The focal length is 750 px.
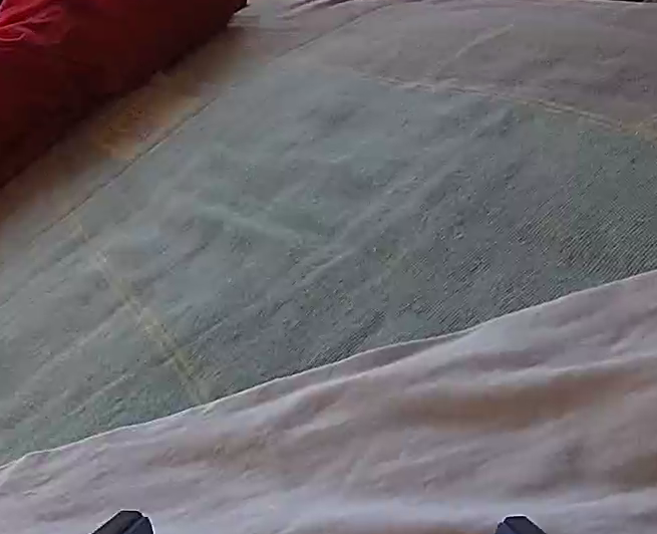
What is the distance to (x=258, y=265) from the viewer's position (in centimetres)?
32.0

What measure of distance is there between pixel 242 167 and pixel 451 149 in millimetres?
138

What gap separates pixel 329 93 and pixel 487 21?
0.360 ft

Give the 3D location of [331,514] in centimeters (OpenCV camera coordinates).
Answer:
(0.1, 6.4, 18.8)

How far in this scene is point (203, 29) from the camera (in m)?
0.720

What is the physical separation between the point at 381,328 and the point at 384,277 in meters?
0.028

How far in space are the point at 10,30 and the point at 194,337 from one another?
0.536 m

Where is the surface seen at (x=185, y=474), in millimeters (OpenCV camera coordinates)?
(-47, 66, 233)

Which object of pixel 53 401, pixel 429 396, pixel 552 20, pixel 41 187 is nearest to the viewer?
pixel 429 396

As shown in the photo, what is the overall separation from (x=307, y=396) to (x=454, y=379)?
0.049 metres

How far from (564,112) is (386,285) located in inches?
4.58

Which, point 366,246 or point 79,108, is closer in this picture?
point 366,246

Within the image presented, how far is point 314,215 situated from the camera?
0.333 m

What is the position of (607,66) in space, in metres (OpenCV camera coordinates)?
(0.132, -0.098, 0.332)

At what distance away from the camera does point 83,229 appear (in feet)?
1.536

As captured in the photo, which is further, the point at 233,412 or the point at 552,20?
the point at 552,20

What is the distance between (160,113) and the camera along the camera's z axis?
59.4cm

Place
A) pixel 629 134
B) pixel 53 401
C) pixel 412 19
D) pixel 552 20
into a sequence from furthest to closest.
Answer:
pixel 412 19, pixel 552 20, pixel 53 401, pixel 629 134

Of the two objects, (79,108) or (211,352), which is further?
(79,108)

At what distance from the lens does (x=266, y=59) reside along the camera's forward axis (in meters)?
0.577

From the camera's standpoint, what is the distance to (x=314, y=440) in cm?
21.9

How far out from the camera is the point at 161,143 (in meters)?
0.529

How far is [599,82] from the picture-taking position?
31.8 cm
